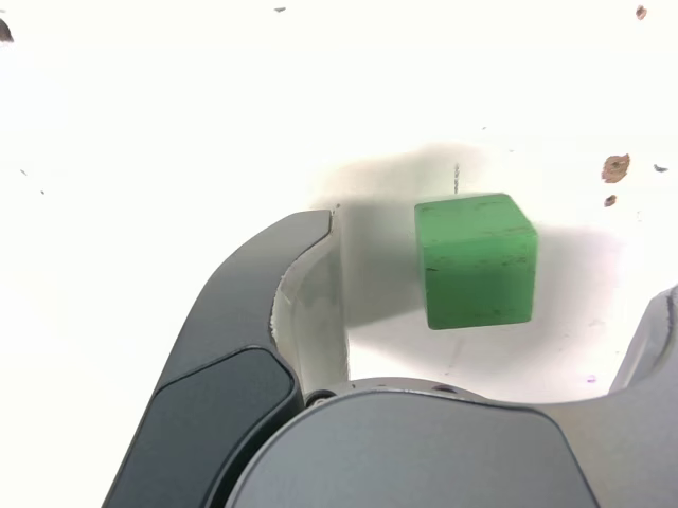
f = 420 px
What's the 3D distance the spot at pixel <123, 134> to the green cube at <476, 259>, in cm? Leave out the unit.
16
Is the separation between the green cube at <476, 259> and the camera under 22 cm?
yes
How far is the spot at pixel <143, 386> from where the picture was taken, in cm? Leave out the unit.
26
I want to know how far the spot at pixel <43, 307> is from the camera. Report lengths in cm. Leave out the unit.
23
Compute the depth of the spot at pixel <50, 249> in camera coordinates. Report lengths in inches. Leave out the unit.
8
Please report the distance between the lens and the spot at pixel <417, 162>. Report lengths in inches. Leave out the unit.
7
